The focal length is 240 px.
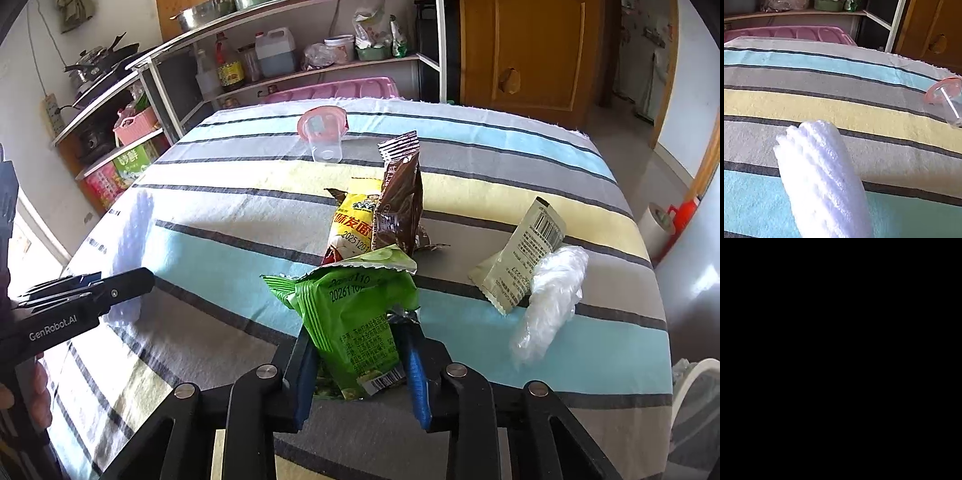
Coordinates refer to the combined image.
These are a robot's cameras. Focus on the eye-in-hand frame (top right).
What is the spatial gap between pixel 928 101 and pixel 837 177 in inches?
7.10

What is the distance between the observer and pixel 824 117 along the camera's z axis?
21.0cm

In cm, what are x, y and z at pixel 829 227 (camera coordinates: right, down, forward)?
(-0.6, 4.5, 9.3)

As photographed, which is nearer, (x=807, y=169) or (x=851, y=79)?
(x=807, y=169)

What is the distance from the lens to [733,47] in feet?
1.05

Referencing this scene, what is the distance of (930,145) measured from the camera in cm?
20.3

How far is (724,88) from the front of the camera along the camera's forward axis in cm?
23.3

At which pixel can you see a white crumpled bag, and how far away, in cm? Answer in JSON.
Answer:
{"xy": [830, 208], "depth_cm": 9.8}

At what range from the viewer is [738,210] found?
128 mm

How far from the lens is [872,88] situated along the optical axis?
0.27m

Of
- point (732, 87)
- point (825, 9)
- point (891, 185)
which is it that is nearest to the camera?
point (891, 185)

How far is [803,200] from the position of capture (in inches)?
4.03

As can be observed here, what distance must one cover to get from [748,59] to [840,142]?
22.6 centimetres

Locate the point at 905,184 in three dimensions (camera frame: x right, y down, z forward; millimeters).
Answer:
(45, 46, 164)

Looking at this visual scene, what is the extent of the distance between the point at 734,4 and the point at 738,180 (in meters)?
1.06

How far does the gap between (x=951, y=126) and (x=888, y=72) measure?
0.368 feet

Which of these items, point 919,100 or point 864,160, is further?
point 919,100

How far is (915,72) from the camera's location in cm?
32.7
